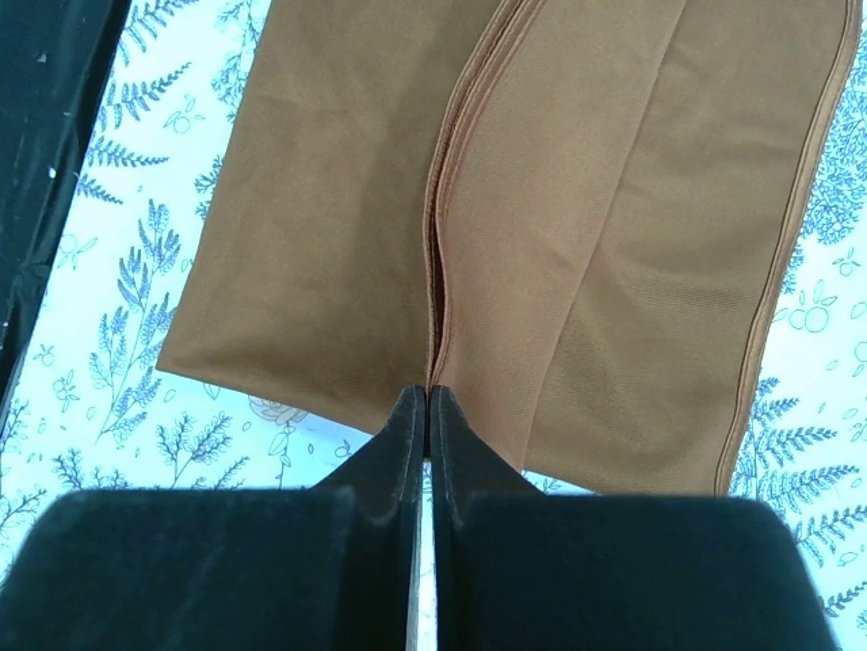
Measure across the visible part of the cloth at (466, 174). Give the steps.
True size ≈ 24.0 cm
Edges: (241, 109), (784, 266)
Size in the image = sqrt((784 - 241)^2 + (266 - 109)^2) = 565 px
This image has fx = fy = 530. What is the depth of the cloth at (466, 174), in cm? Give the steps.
Depth = focal length * true size / size in the image = 530 * 24.0 / 565 = 22.5 cm
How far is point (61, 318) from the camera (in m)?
0.234
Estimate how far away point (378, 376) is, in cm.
22.1
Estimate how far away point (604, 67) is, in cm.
21.1
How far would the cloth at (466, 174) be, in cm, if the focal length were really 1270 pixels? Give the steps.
Depth = focal length * true size / size in the image = 1270 * 24.0 / 565 = 53.9 cm
